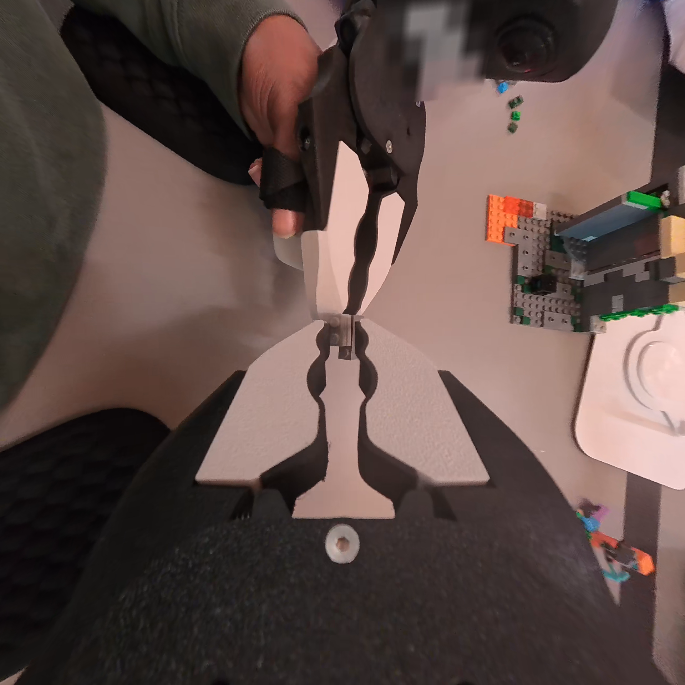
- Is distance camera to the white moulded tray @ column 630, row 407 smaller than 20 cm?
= no
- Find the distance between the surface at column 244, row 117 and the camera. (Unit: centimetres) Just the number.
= 17.9
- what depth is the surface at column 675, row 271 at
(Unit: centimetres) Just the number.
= 21.6
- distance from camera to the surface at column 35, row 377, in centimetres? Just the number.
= 20.4
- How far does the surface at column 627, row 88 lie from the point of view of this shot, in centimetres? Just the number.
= 34.4
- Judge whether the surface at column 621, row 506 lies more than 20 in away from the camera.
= no
